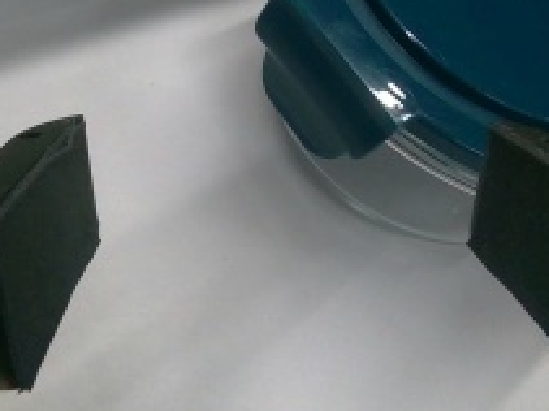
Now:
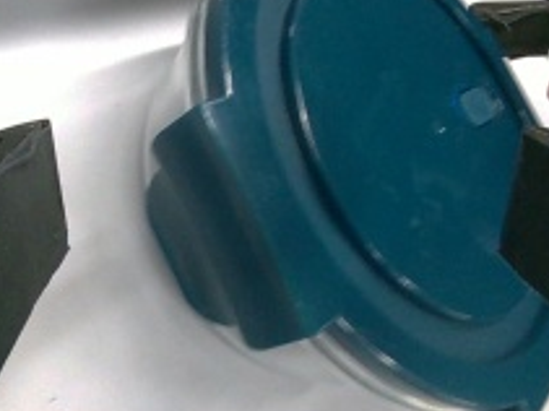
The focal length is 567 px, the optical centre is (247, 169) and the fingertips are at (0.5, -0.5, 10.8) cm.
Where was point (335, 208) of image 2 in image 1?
[406, 39]
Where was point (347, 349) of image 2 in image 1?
[440, 149]
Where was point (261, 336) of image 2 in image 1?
[360, 146]
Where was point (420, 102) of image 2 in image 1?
out of view
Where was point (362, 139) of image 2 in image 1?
out of view
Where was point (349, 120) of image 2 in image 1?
out of view
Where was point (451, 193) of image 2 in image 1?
[536, 29]
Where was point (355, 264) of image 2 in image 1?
[438, 85]
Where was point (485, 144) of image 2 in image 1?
out of view
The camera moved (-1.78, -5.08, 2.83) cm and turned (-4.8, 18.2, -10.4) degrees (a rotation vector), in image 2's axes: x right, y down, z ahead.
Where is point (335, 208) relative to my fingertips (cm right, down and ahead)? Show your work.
Match in image 1: (406, 39)
Lens distortion: small
With the camera's turn undone = (406, 39) rotated by (4.8, -18.2, 10.4) degrees = (249, 9)
Parallax in y = 9 - 208 = -199 px
Pixels from centre = 9 - 169 = -160 px
Depth = (focal length * move down - pixels from centre * move ahead) / parallax = (567 * (-5.08) - (-160) * 2.83) / (-199) = (-2880.36 - (-452.8)) / (-199) = -2427.56 / (-199) = 12.2 cm
Right of the camera = (x - centre x) * depth / focal length = (335 - 247) * 12.2 / 567 = 1.9 cm
Down from the camera = (y - centre y) * depth / focal length = (208 - 169) * 12.2 / 567 = 0.8 cm
From the fingertips = (right, down, depth) - fingertips = (1.9, 0.8, 12.2) - (0.5, -0.5, 10.8) = (1.4, 1.3, 1.4) cm
Would closing now pinch that exact spot? maybe
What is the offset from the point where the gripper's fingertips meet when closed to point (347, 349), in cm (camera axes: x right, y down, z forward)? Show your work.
Match in image 1: (440, 149)
Lens distortion: small
With the camera's turn undone = (440, 149) rotated by (4.8, -18.2, 10.4) degrees = (259, 121)
Parallax in y = 121 - 349 = -228 px
Pixels from centre = 121 - 169 = -48 px
Depth = (focal length * move down - pixels from centre * move ahead) / parallax = (567 * (-5.08) - (-48) * 2.83) / (-228) = (-2880.36 - (-135.84)) / (-228) = -2744.52 / (-228) = 12.0 cm
Right of the camera = (x - centre x) * depth / focal length = (347 - 247) * 12.0 / 567 = 2.1 cm
Down from the camera = (y - centre y) * depth / focal length = (349 - 169) * 12.0 / 567 = 3.8 cm
From the fingertips = (right, down, depth) - fingertips = (2.1, 3.8, 12.0) - (0.5, -0.5, 10.8) = (1.6, 4.3, 1.2) cm
Would closing now pinch that exact spot? no
